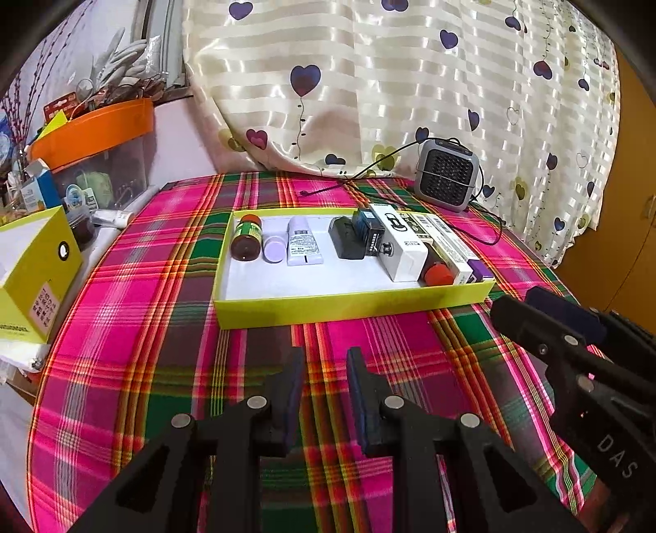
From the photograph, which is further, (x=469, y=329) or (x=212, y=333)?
(x=469, y=329)

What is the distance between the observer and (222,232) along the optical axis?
303 mm

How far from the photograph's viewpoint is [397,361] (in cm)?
18.9

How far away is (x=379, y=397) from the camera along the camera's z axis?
8.2 cm

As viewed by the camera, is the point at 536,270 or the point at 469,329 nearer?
the point at 469,329

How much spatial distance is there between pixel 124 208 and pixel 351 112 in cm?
48.0

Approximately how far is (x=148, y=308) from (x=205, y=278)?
6.9 cm

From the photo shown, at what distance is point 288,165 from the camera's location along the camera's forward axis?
439mm

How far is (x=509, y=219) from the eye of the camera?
2.214ft

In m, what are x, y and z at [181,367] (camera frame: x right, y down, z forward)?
(-0.111, 0.061, 0.164)

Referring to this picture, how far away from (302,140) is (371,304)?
36.2 cm

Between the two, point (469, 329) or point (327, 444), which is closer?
point (327, 444)

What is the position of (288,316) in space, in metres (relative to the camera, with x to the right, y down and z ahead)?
(-0.029, 0.022, 0.197)

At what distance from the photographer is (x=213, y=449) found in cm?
6.2

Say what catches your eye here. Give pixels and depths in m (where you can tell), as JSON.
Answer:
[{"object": "orange-lidded bin", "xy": [94, 127]}, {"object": "lilac-capped bottle", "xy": [274, 250], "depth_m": 0.246}, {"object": "white tube", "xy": [304, 246], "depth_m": 0.269}, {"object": "shallow yellow-green tray", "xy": [349, 308], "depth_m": 0.203}, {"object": "white box", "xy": [400, 246], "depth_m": 0.232}, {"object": "small grey heater", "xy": [447, 178], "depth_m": 0.406}]

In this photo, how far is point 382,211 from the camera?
0.938 feet

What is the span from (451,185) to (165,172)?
2.048 ft

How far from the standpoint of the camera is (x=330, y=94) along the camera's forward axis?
0.35 meters
